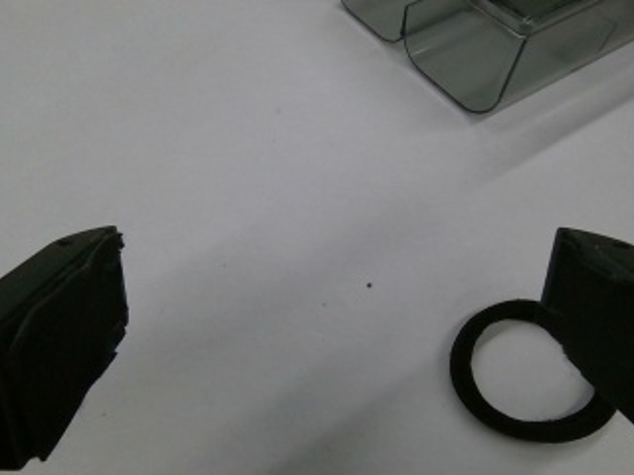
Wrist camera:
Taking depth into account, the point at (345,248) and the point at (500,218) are 2.4 inches apart.
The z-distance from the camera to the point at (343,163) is 7.1 inches.
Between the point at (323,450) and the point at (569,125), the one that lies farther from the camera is the point at (569,125).
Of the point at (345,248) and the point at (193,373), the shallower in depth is the point at (193,373).
